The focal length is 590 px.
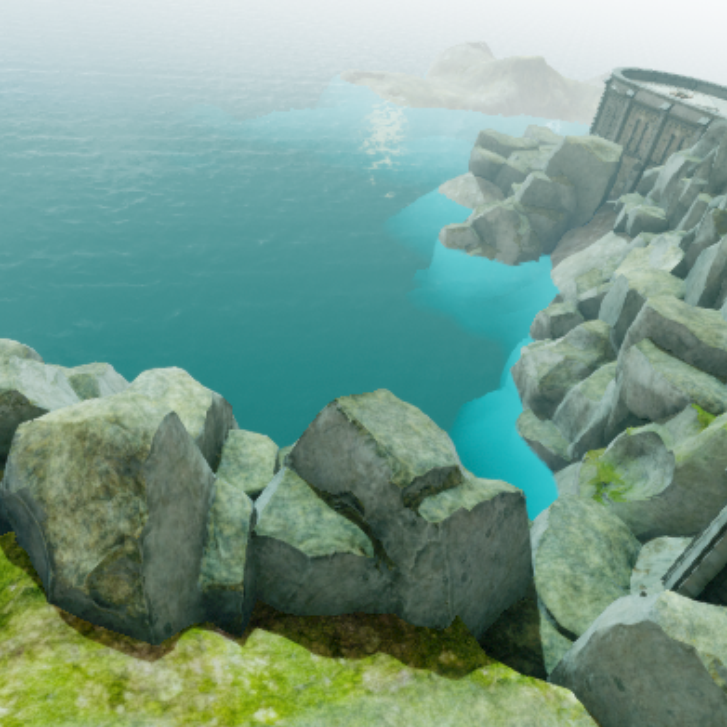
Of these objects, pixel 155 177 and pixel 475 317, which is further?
pixel 155 177

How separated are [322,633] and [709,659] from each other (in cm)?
904

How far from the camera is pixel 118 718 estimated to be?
10656 mm

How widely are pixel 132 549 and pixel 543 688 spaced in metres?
11.1

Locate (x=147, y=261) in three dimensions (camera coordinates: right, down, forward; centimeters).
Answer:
(-1908, -873, 5396)

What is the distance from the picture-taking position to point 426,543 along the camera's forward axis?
15247 millimetres

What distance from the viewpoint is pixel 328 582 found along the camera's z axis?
15.1 metres

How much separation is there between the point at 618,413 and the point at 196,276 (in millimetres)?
44188

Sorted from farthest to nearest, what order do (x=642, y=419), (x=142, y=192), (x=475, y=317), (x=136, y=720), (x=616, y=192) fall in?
(x=142, y=192)
(x=616, y=192)
(x=475, y=317)
(x=642, y=419)
(x=136, y=720)

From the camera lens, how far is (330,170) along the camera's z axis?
241ft

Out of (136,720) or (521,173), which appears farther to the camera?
(521,173)

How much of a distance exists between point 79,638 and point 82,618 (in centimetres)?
47

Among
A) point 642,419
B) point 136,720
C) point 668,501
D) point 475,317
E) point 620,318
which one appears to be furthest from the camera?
point 475,317

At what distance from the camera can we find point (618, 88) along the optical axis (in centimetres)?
5332

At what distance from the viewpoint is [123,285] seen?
46935 mm

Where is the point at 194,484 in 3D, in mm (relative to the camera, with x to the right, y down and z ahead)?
(-4247, 3072, 14616)

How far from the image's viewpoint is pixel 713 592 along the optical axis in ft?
52.0

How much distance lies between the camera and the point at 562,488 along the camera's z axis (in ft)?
89.8

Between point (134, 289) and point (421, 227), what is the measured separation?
86.3ft

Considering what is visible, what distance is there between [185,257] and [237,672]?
51436 mm

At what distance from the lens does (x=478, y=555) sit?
16.4 metres

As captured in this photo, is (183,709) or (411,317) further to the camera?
(411,317)

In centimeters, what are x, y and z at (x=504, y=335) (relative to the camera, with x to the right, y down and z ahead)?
(1073, -189, 4595)
